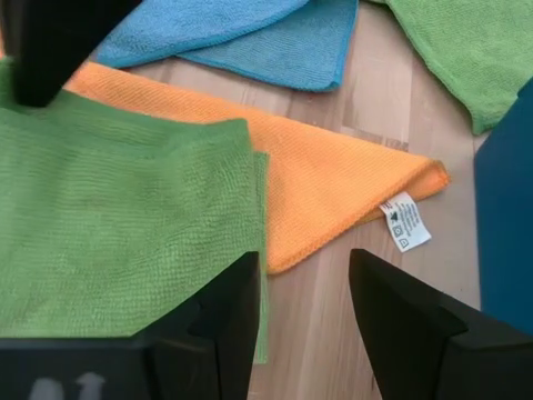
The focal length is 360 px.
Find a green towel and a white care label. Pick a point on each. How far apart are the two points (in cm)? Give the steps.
Green towel: pixel (87, 209), depth ≈ 14.8 cm
White care label: pixel (408, 231), depth ≈ 19.6 cm
Offset in the image plane ≈ 15.1 cm
Depth offset = 19.6 − 14.8 = 4.8 cm
Distance = √(offset in the image plane² + depth offset²) = √(15.1² + 4.8²) = 15.8 cm
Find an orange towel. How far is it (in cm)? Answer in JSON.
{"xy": [337, 173], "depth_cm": 19.8}
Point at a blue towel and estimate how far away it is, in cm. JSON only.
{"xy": [290, 55], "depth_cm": 24.1}
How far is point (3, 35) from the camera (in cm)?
13.7
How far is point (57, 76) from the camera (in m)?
0.144
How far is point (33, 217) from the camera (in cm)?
14.1
